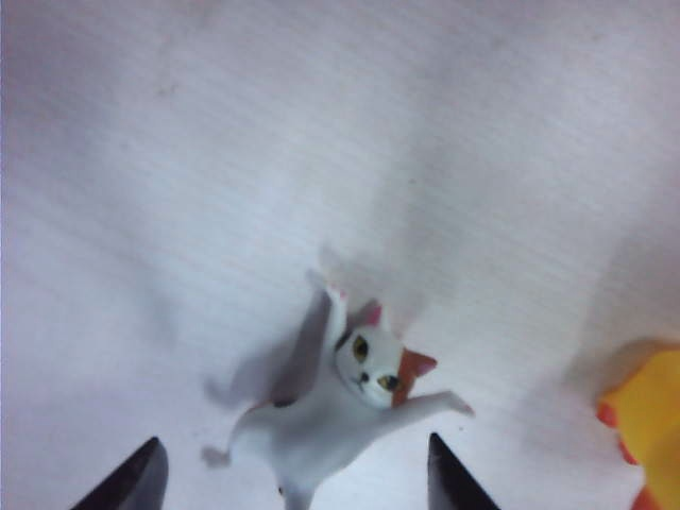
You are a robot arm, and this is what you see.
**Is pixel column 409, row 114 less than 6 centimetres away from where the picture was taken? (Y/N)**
N

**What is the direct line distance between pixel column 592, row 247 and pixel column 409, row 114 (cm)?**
Approximately 5.6 centimetres

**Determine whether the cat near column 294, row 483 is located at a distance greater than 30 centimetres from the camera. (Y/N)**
N

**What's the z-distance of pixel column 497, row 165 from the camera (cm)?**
Approximately 11.0 centimetres

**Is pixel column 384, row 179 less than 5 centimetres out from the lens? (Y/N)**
N

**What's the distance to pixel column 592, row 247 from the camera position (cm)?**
Approximately 11.8 centimetres

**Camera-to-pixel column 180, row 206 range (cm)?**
Approximately 10.9 centimetres

